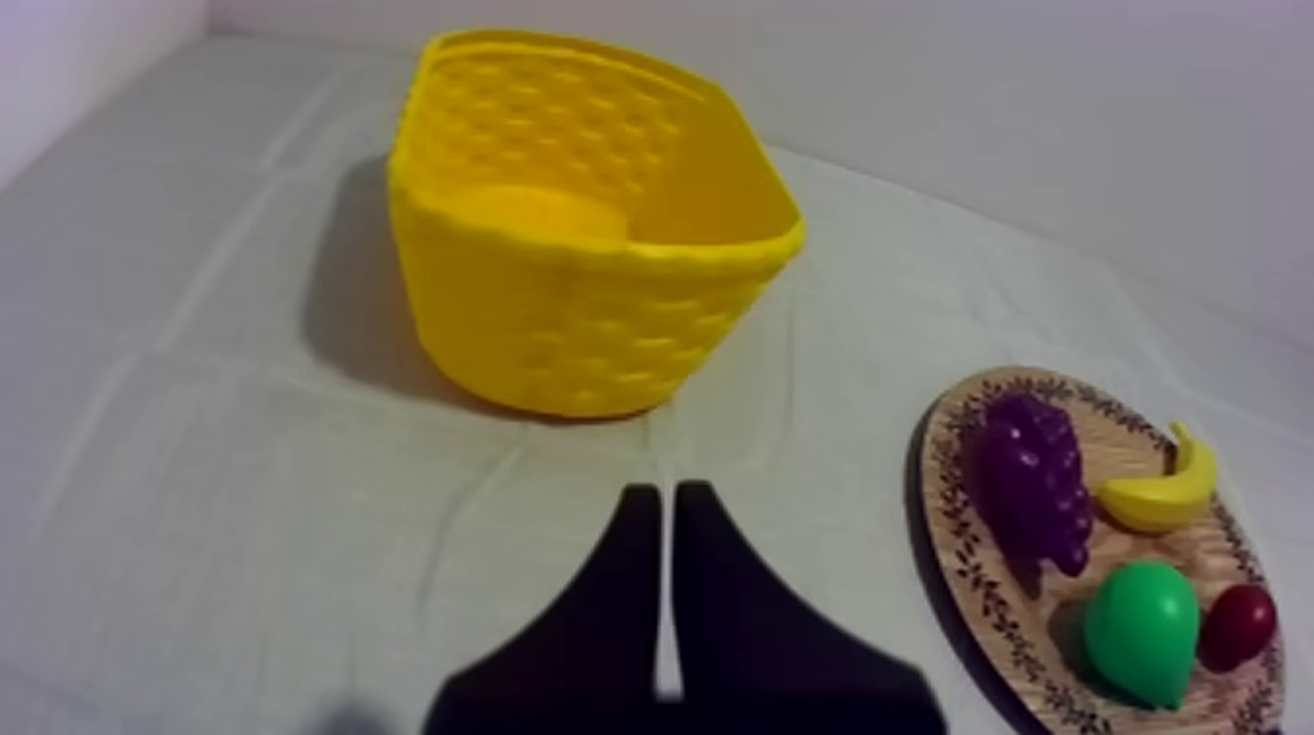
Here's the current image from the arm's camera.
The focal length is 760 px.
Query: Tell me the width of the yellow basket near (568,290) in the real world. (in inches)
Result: about 6.8 in
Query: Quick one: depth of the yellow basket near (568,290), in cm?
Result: about 30.6 cm
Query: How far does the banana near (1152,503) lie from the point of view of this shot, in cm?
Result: about 41.0 cm
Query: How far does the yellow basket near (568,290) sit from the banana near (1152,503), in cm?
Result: about 39.3 cm
